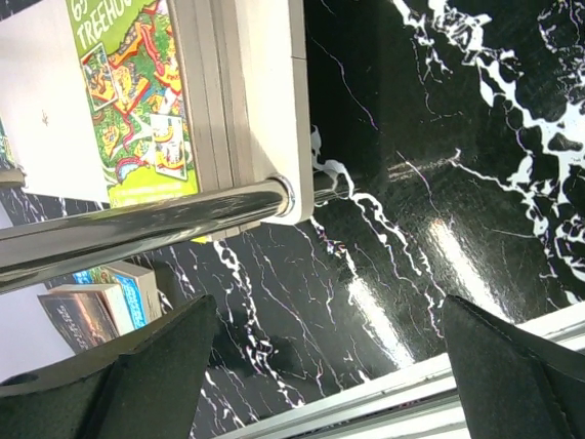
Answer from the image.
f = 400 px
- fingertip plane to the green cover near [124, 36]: 7 inches
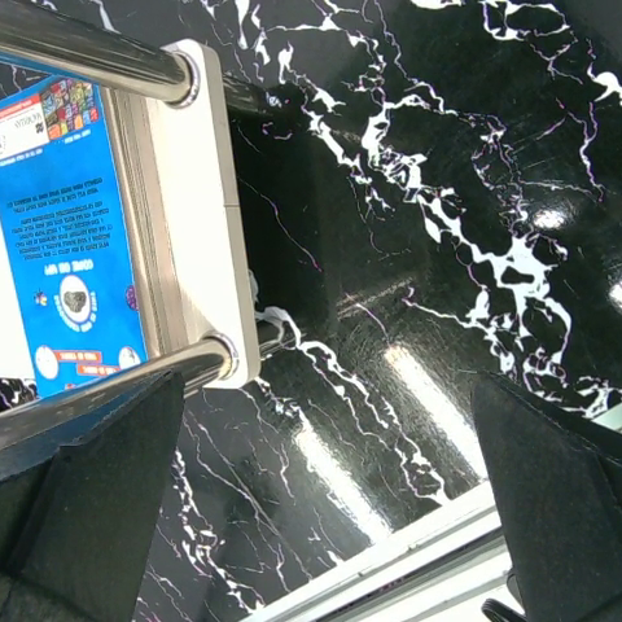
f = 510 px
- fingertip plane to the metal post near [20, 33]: 5 inches
